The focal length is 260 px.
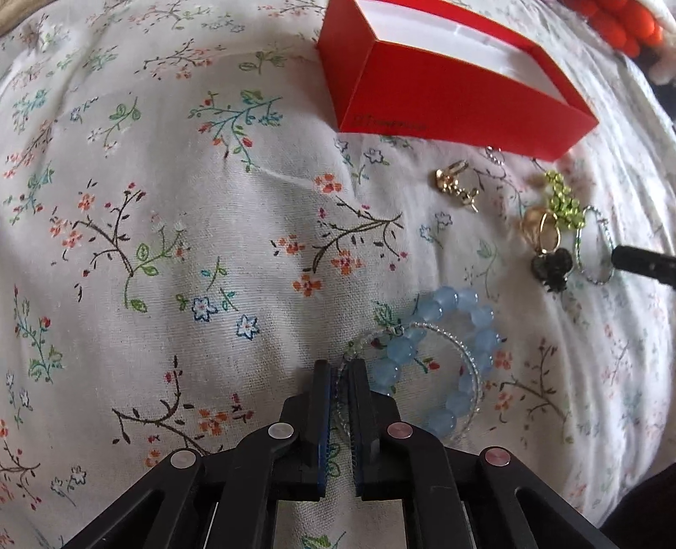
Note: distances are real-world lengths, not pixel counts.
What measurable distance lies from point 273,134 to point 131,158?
0.233 feet

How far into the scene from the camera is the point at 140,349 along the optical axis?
0.10 meters

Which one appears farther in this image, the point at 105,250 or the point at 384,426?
the point at 105,250

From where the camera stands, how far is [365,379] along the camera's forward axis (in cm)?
10.0

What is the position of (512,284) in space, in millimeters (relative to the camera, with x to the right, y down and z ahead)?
(93, 1, 147)

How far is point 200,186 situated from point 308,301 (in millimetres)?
67

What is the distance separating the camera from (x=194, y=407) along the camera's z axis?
3.87 inches

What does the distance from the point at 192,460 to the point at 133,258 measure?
8.2 centimetres

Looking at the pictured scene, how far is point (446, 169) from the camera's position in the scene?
0.15 m

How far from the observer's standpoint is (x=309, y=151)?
0.13 m

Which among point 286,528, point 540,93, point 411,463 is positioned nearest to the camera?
point 411,463

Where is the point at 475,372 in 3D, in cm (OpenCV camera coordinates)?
(6.2, 4.0, 12.7)

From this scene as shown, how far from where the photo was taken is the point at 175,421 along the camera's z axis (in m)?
0.10

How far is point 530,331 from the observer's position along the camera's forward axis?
140 mm

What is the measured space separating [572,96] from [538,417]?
0.729ft

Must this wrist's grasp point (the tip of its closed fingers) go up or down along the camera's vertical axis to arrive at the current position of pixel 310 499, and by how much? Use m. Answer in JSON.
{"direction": "down", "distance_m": 0.020}

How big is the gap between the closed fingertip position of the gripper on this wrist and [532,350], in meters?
0.10

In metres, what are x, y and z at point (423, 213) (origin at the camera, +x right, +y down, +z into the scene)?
(0.041, -0.034, 0.143)

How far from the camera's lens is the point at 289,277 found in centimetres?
11.7

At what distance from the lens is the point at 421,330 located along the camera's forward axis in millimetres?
126

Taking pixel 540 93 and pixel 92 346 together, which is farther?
pixel 540 93

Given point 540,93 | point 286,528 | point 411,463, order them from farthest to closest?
point 540,93 > point 286,528 > point 411,463

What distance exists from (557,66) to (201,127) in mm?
257

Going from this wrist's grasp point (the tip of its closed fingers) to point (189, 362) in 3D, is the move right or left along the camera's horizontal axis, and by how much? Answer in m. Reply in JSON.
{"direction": "left", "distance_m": 0.054}

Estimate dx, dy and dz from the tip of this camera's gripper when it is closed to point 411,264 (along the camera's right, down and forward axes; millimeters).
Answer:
(32, -43, 3)

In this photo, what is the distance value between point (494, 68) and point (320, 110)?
12.8 centimetres

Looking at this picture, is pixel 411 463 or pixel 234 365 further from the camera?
pixel 234 365
